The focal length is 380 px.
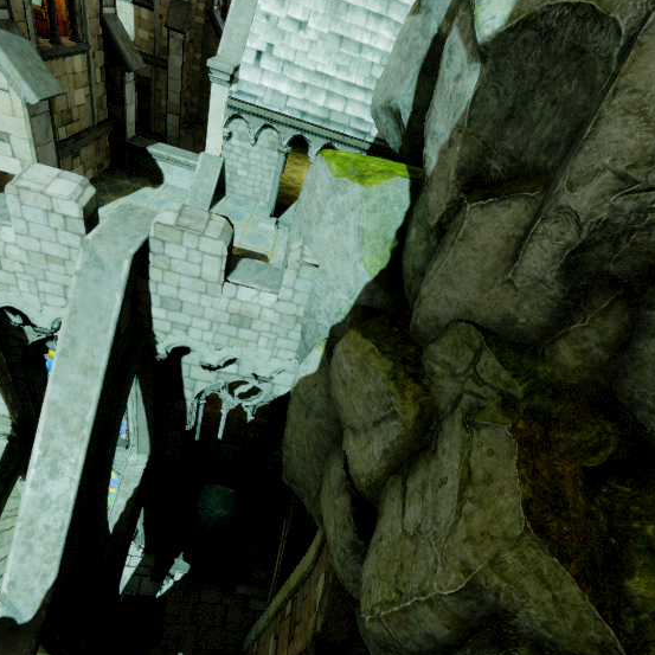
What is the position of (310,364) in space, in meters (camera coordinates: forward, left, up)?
(6.88, 0.30, -0.64)

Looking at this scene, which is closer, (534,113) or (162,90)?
(534,113)

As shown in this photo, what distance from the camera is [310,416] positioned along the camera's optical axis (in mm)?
7135

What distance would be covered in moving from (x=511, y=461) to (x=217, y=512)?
18.6 meters

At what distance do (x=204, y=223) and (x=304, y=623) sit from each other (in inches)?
357

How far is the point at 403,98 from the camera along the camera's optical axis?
7.16 meters

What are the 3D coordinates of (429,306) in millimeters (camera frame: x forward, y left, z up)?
(5226, -1399, 306)

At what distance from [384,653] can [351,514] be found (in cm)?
201

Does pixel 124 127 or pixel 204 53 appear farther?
pixel 204 53

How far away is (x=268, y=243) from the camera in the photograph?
440 inches

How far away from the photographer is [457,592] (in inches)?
140

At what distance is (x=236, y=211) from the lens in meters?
12.0

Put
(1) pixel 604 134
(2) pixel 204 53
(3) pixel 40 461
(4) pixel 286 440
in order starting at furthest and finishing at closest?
(2) pixel 204 53, (4) pixel 286 440, (3) pixel 40 461, (1) pixel 604 134

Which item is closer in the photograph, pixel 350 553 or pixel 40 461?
pixel 350 553

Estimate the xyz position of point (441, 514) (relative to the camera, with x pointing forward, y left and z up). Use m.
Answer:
(4.10, -1.19, -1.95)

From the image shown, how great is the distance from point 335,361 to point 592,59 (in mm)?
4727

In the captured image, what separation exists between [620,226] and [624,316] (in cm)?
92

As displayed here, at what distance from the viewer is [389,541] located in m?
4.76

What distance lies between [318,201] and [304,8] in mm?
8621

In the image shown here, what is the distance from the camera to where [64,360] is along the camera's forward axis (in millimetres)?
6567

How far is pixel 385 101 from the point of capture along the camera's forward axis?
7.58m

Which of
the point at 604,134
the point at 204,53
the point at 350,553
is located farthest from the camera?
the point at 204,53

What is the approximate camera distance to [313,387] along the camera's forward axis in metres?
6.90
